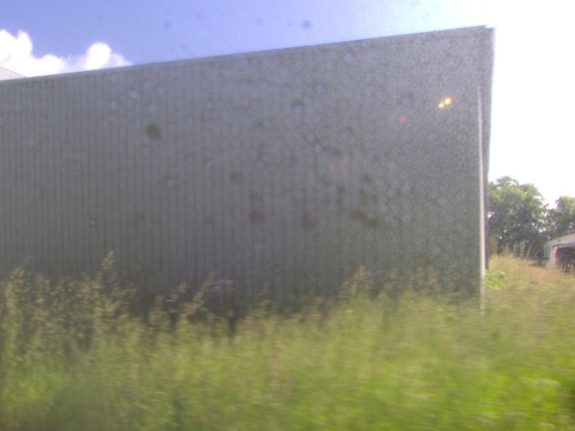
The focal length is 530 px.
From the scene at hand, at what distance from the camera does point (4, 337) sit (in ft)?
17.8

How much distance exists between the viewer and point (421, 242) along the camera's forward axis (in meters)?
8.04

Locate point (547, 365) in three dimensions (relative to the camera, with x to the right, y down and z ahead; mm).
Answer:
(2170, 1231, 4710)

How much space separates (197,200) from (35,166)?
3.99m

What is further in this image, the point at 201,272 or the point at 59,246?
the point at 59,246

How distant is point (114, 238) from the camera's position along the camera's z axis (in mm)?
9846

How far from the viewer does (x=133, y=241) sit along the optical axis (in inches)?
381

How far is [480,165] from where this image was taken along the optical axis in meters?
7.85

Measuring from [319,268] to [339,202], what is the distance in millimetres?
1054

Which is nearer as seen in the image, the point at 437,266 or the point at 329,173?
the point at 437,266

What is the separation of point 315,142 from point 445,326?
418 cm

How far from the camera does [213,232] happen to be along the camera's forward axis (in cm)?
915

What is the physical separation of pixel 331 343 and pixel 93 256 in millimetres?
6901

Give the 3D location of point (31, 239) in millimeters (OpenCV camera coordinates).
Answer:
(-5389, 458, 10539)

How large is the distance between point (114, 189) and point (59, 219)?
1.48m

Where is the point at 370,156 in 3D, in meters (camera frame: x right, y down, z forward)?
(1.22, -0.84, 8.33)

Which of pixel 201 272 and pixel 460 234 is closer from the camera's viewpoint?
pixel 460 234

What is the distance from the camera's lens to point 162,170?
9.54 meters

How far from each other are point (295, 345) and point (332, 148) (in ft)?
14.5

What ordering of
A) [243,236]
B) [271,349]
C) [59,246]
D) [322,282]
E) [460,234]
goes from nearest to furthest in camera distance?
[271,349] < [460,234] < [322,282] < [243,236] < [59,246]

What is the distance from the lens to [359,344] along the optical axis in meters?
5.32

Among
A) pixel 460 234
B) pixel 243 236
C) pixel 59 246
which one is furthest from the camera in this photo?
pixel 59 246

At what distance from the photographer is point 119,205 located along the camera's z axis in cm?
982
